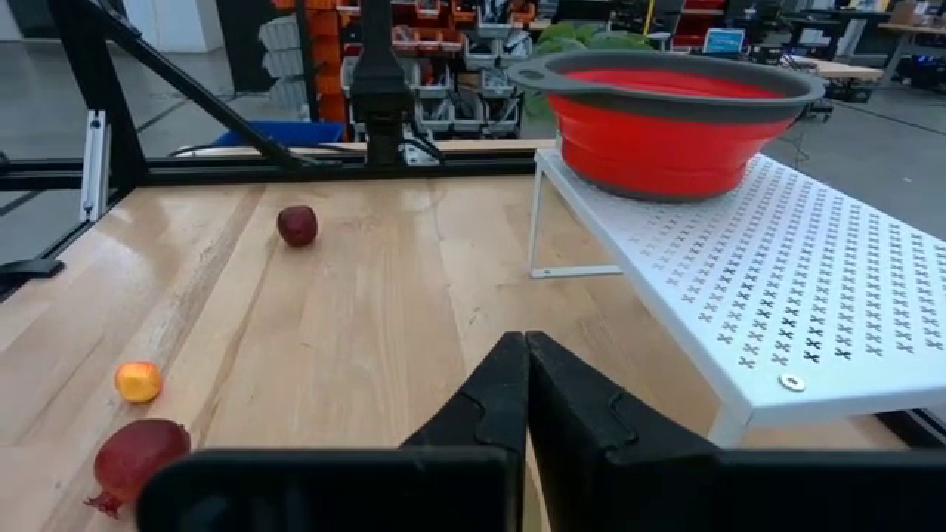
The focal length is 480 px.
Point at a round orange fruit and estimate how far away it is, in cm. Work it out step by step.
Location: (136, 376)
Endpoints: (138, 362), (138, 402)
Apparent size = 402 - 362 = 40 px
Real size ≈ 2.8 cm
Distance from the camera = focal length · real size / apparent size = 480 · 2.8 / 40 = 33.6 cm
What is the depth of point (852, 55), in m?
5.140
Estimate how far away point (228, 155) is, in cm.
74.8
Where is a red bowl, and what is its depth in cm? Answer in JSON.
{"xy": [668, 117], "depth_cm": 28.5}
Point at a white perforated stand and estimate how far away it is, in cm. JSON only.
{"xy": [790, 282], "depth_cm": 25.8}
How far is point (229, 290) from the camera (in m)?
0.473
